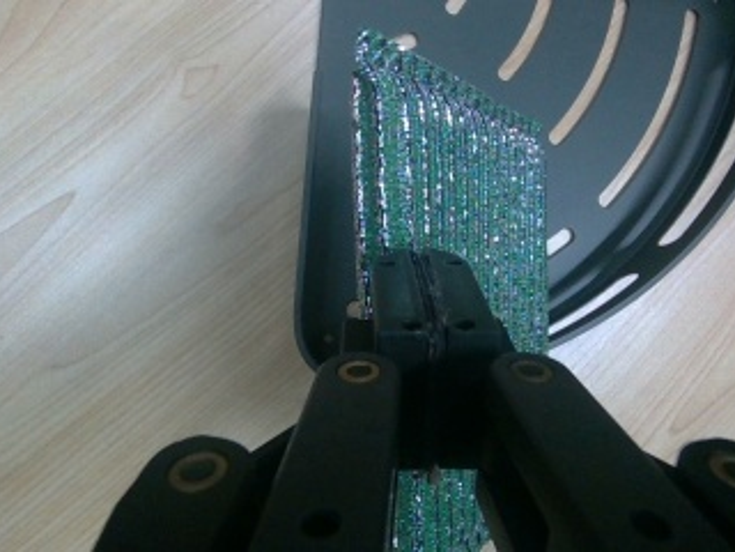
> what depth is the spot at <212, 152> at
Report lengths in centimetres. Reply in plain English.
It's about 22.4 cm away.
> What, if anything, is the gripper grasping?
A glittery green, ribbed piece of material
> Depth reading at the spot at <35, 120>? Report lengths in centimetres. Reply in plain English.
About 21.4 cm.
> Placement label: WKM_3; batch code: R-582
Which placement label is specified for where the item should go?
The specified placement label is WKM_3.
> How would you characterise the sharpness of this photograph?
The photograph is somewhat soft and grainy, with limited fine detail.
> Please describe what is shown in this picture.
A black robotic gripper holds a glittery green, ribbed piece of material above a dark slotted tray-like object on a light wood-grain surface.
> What's the depth to the tray located at <674, 150>? Report lengths in centimetres. Reply in plain English.
The tray located at <674, 150> sits about 25.5 cm away.
